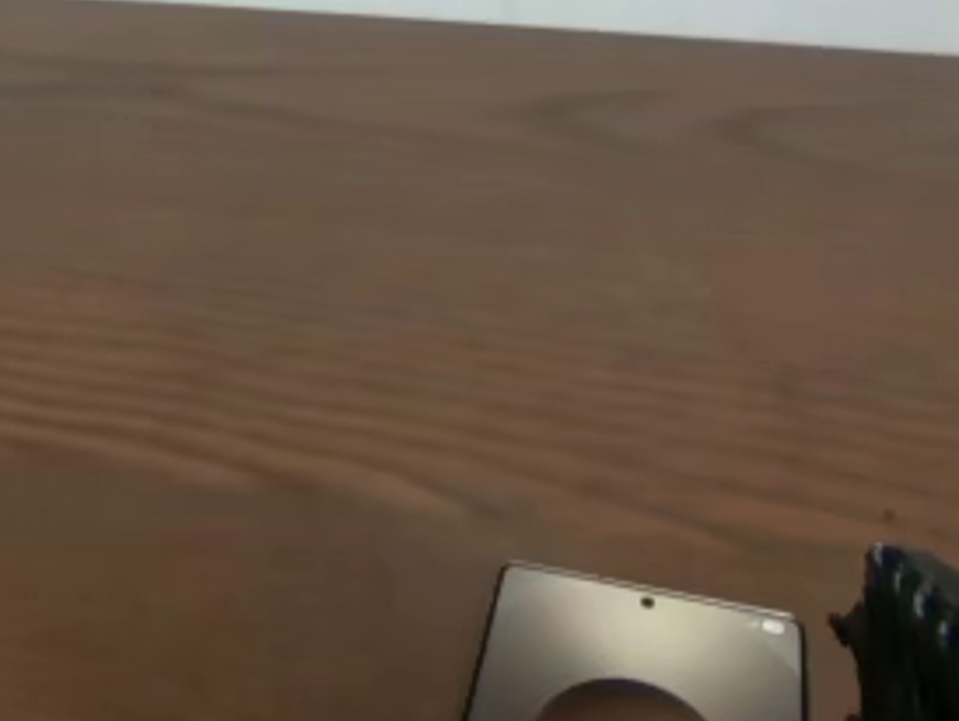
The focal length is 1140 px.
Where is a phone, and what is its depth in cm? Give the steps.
Location: (631, 698)
Opposite edges: (470, 700), (806, 700)
Apparent span = 806 - 470 = 336 px
Real span: about 7.8 cm
Distance = focal length * real span / apparent span = 1140 * 7.8 / 336 = 26.5 cm
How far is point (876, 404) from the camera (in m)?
0.360
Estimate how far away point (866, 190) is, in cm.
47.0
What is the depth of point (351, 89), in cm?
55.3
